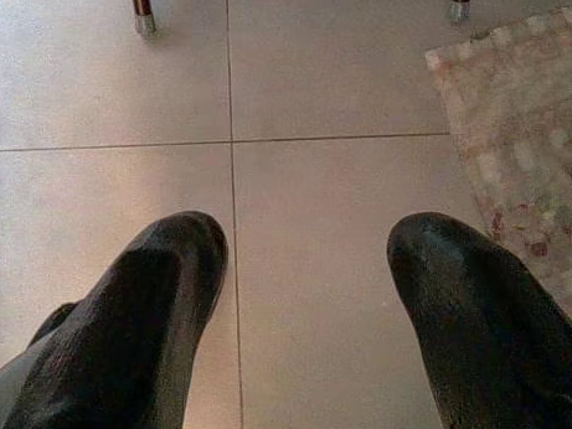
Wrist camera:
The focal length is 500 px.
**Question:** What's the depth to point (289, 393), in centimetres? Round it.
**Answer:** about 66 centimetres

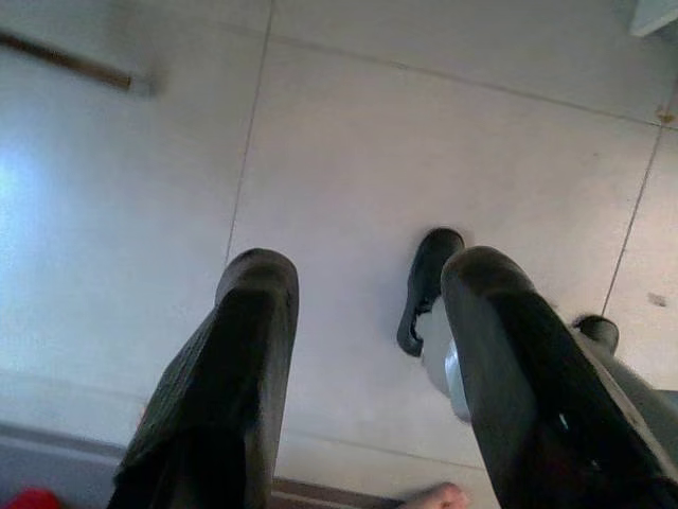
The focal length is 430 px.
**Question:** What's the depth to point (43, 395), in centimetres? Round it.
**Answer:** about 69 centimetres

